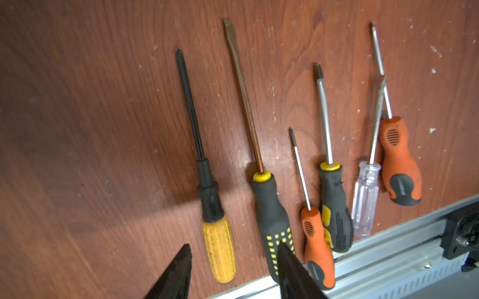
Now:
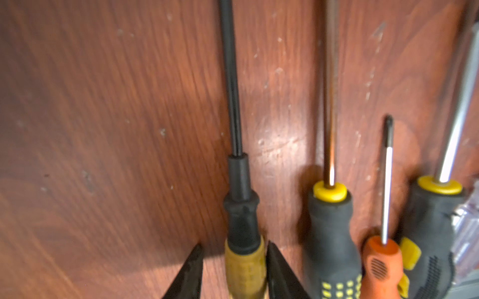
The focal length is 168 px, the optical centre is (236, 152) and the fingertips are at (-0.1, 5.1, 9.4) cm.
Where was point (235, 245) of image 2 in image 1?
[206, 217]
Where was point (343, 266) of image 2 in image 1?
[276, 221]
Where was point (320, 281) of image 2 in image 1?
[265, 236]
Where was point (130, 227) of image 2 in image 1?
[136, 217]
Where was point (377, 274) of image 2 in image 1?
[309, 232]
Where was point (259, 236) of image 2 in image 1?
[222, 210]
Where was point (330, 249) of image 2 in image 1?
[266, 212]
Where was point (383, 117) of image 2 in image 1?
[287, 129]
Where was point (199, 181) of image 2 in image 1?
[181, 179]
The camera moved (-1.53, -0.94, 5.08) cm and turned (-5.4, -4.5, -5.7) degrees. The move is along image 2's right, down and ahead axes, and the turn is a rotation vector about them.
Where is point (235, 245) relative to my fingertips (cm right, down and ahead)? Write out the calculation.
Match in image 1: (206, 217)
Lens distortion: small
With the camera's turn undone = (206, 217) rotated by (5.4, 4.5, 5.7) degrees = (215, 196)
Shift in y = 196 - 245 = -49 px
Pixels from centre = 196 - 152 = 44 px
Depth = (focal length * move down - pixels from centre * move ahead) / shift = (168 * (-0.94) - 44 * 5.08) / (-49) = (-157.92 - 223.52) / (-49) = -381.44 / (-49) = 7.8 cm
Right of the camera: about -0.1 cm
Down from the camera: about 4.0 cm
From the fingertips = (right, down, depth) - fingertips = (-0.1, 4.0, 7.8) - (-0.1, 5.1, 9.4) = (0.0, -1.1, -1.6) cm
Between the fingers? maybe
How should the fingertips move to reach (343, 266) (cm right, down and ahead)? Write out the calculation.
Match in image 1: (276, 221)
Lens distortion: small
With the camera's turn undone = (276, 221) rotated by (5.4, 4.5, 5.7) degrees = (282, 208)
Shift in x = 282 - 343 = -61 px
Pixels from centre = 282 - 236 = 46 px
Depth = (focal length * move right - pixels from centre * move ahead) / shift = (168 * (-1.53) - 46 * 5.08) / (-61) = (-257.04 - 233.68) / (-61) = -490.72 / (-61) = 8.0 cm
Right of the camera: about 5.2 cm
Down from the camera: about 5.1 cm
From the fingertips = (right, down, depth) - fingertips = (5.2, 5.1, 8.0) - (-0.1, 5.1, 9.4) = (5.3, 0.0, -1.4) cm
Between the fingers? no
